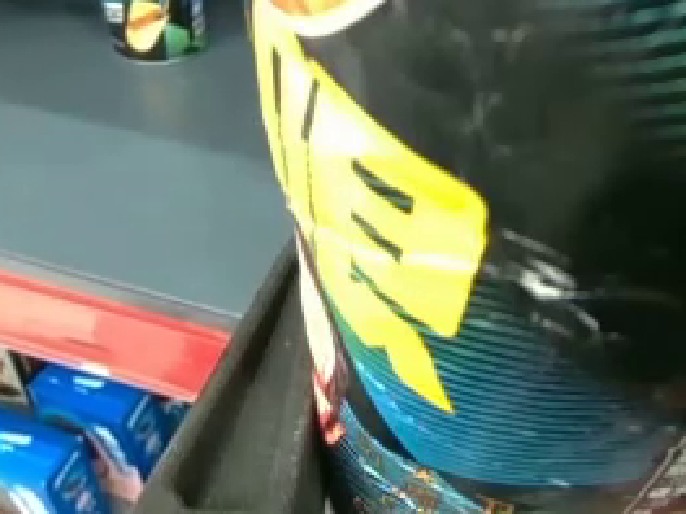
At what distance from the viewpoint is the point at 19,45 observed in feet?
2.05

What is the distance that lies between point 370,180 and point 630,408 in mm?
26

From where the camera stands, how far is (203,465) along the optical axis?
0.281ft

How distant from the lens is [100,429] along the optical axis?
735mm

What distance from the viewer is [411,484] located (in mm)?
78

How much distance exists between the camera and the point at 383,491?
0.08 meters

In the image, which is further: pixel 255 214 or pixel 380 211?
pixel 255 214

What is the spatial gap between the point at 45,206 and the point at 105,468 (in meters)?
0.32

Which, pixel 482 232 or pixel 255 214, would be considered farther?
pixel 255 214

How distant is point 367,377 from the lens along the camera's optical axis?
2.76 inches

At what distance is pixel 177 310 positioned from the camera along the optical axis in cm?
44.9

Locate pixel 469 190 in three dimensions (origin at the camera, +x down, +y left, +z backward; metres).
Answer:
(-0.004, -0.008, -0.050)

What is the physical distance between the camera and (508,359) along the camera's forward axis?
2.34 inches

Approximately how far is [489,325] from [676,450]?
0.069ft

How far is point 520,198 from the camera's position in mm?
49

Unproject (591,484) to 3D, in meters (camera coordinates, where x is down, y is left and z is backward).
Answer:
(0.019, -0.021, -0.070)

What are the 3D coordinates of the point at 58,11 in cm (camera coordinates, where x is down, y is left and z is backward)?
(-17.7, 20.2, -64.8)

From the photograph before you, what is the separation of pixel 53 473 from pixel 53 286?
0.28 m

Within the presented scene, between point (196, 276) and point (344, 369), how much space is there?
39.6cm
